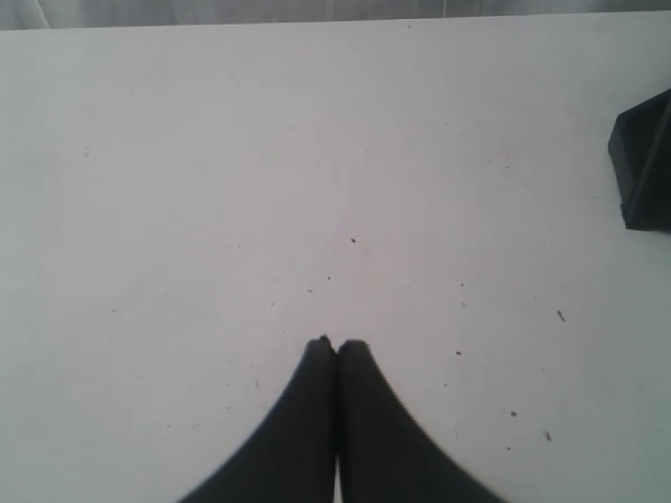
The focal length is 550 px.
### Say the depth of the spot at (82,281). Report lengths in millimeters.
373 mm, roughly.

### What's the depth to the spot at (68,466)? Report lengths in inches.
The spot at (68,466) sits about 11 in away.

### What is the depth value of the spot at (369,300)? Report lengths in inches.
Close to 14 in.

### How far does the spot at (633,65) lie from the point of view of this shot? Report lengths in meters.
Somewhere near 0.54 m.

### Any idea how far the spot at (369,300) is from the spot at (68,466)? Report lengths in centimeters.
Roughly 18 cm.

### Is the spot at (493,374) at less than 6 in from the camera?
no

